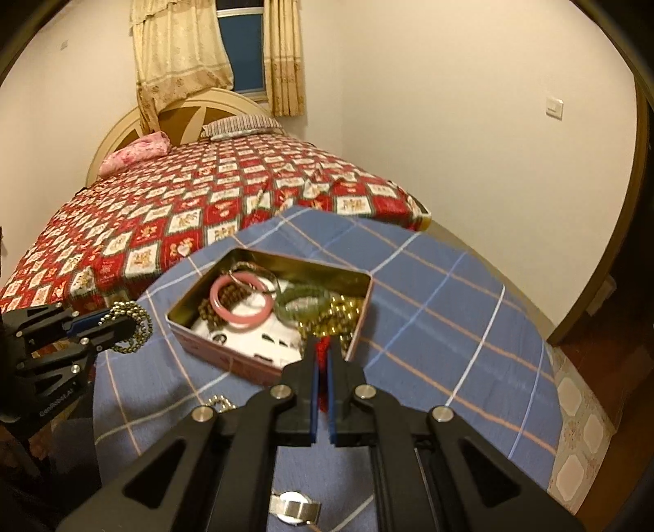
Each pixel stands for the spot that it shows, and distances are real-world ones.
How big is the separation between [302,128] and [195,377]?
2.518 metres

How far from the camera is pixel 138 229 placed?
1.604 feet

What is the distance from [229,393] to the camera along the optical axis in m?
0.223

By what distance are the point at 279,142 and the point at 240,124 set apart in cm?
66.9

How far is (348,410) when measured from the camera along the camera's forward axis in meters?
0.074

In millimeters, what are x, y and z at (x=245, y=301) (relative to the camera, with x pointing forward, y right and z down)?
(322, -98, 30)

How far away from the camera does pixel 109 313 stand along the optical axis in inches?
5.85

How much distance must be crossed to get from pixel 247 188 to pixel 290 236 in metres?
0.292

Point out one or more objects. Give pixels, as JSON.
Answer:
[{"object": "red cord", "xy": [322, 348]}]

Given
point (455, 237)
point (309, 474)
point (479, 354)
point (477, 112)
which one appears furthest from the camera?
point (455, 237)

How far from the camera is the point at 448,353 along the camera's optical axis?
251 millimetres

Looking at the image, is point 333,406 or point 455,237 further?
point 455,237

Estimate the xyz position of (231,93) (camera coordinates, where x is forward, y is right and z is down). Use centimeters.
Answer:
(166.3, -77.2, -163.0)

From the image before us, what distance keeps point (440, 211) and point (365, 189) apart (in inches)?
44.05

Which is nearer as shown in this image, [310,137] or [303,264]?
[303,264]

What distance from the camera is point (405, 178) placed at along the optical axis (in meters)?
1.693

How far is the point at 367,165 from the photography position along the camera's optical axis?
2093mm

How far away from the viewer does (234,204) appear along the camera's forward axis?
0.543 metres
